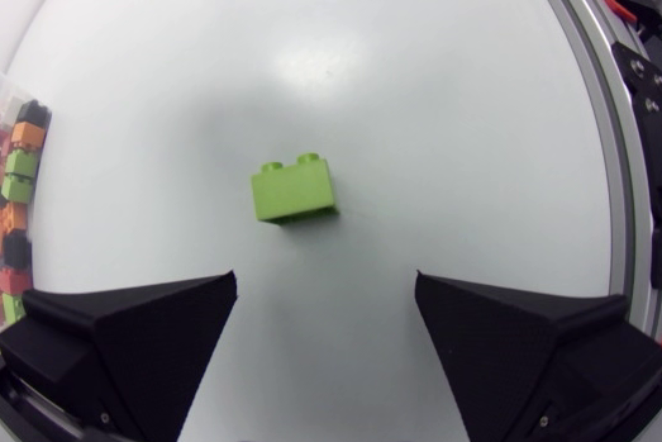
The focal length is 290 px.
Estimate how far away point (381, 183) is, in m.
0.139
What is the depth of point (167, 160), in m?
0.155
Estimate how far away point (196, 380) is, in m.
0.069
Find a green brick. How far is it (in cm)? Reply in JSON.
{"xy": [293, 191], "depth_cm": 11.2}
